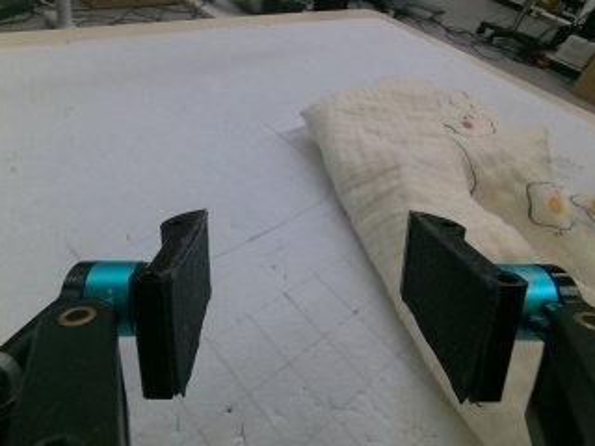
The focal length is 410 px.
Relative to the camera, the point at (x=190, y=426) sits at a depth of 0.126 meters.
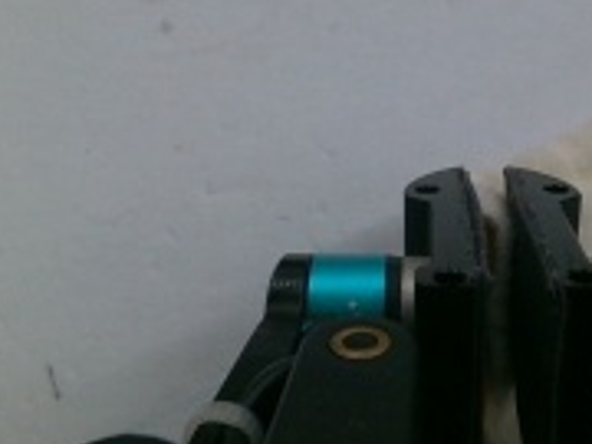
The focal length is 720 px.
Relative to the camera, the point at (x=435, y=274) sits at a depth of 0.077 meters.
